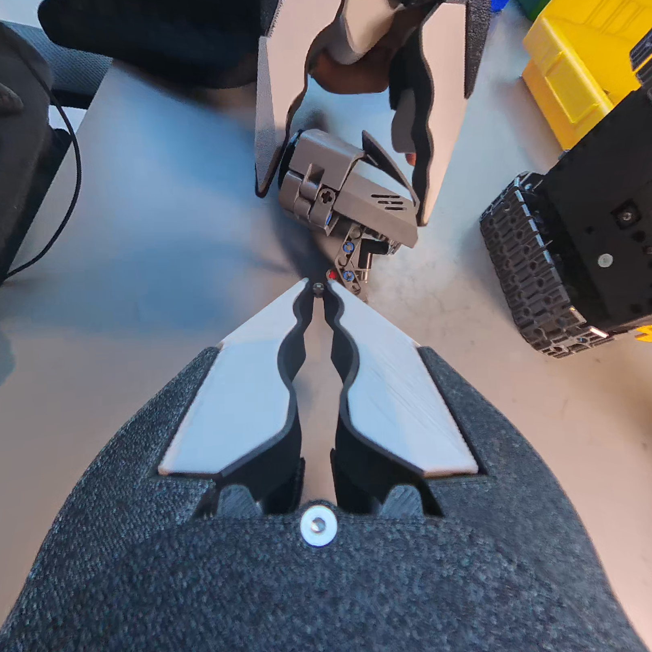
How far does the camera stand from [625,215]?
16.4 cm

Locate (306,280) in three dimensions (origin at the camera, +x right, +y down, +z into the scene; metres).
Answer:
(-0.008, -0.020, 0.135)

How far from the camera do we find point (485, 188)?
0.27 metres

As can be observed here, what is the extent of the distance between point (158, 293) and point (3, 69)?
0.13 meters

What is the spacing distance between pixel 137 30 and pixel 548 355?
0.35 meters

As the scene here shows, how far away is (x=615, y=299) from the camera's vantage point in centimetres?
17.1

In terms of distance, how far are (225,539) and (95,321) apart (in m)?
0.15

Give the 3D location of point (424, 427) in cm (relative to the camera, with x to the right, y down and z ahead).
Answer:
(2.2, 2.2, 7.3)

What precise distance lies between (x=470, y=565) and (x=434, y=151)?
0.575 ft

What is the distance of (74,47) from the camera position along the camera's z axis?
0.763 feet

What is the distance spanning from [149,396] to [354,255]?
119 millimetres

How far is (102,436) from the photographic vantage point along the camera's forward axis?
0.14 m

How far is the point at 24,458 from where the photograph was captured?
5.15 inches

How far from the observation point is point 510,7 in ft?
1.45

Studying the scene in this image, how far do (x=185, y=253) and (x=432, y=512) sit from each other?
0.17 m

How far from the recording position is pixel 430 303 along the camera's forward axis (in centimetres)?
21.0

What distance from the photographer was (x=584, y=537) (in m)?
0.06

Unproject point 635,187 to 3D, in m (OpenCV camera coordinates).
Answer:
(0.152, -0.069, 0.160)
